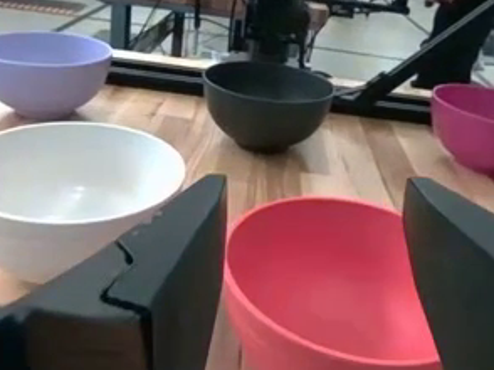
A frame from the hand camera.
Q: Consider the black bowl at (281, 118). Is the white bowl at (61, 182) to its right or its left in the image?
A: left
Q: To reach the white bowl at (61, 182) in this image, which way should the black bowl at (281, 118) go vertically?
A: down
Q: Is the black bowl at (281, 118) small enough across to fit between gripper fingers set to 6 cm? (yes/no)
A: No.
